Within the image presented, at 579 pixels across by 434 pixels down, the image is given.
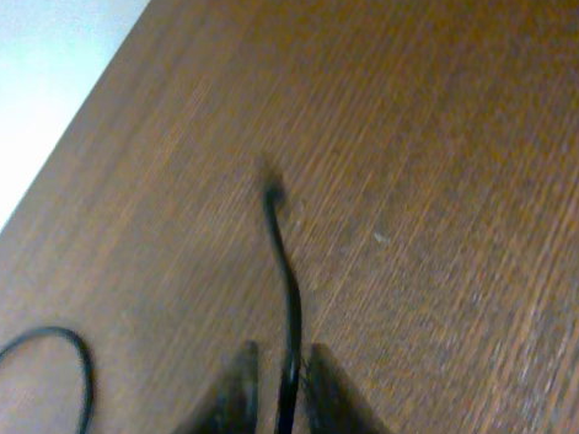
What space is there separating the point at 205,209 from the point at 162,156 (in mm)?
57

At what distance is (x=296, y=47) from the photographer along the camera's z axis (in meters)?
0.20

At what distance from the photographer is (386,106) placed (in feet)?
0.49

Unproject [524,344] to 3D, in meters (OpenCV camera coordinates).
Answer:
(0.058, 0.031, 0.098)

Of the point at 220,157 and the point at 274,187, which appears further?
the point at 220,157

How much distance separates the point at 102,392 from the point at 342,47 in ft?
0.59

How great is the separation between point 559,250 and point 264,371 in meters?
0.09

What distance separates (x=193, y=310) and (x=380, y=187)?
0.285ft

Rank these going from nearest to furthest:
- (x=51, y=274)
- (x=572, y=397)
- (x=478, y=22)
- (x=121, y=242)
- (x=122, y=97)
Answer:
1. (x=572, y=397)
2. (x=478, y=22)
3. (x=121, y=242)
4. (x=51, y=274)
5. (x=122, y=97)

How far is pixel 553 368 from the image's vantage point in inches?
3.65

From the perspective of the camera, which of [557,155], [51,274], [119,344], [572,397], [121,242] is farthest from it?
[51,274]

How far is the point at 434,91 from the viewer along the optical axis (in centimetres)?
14.2

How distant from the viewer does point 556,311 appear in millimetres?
97

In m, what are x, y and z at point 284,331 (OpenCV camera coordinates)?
(-0.002, 0.038, 0.134)

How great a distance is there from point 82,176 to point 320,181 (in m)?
0.18

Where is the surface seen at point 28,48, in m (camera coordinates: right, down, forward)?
(-0.183, -0.118, 0.276)

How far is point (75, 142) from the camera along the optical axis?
0.936 feet

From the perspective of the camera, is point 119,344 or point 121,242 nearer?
point 119,344

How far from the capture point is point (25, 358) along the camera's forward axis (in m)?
0.21

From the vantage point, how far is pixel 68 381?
0.18 meters

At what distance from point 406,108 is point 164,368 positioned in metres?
0.13

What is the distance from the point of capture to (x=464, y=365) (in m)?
0.10

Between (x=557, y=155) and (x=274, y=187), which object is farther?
(x=274, y=187)
